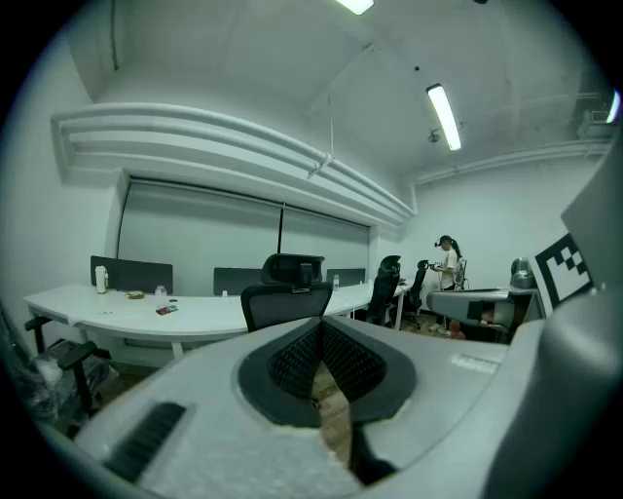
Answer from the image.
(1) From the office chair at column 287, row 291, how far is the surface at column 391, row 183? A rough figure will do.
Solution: Looks like 3.1 m.
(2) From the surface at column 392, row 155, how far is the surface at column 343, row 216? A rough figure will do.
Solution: Looks like 1.6 m.
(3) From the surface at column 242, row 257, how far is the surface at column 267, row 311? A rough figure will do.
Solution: Looks like 1.0 m.
